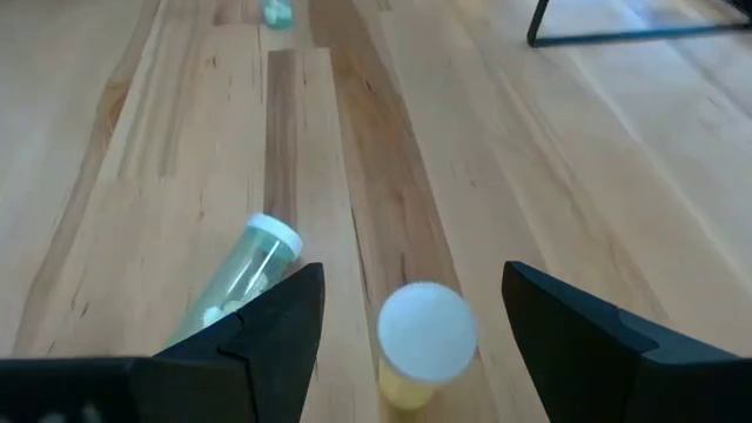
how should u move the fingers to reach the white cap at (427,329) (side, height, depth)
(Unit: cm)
0.1 cm to the right, then 0.8 cm down, then 1.4 cm back
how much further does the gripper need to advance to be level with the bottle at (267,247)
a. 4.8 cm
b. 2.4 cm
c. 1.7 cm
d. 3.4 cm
a
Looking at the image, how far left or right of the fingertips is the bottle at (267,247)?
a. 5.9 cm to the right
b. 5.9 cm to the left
b
